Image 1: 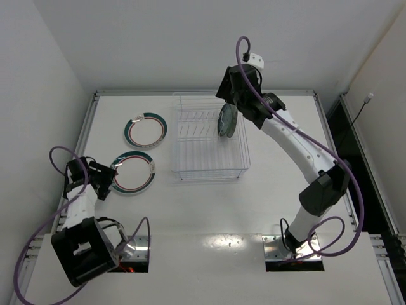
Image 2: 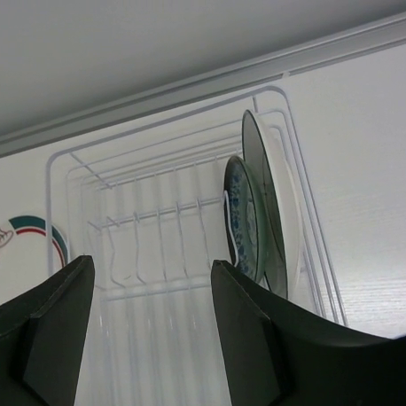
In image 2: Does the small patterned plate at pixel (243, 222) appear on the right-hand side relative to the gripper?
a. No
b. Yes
b. Yes

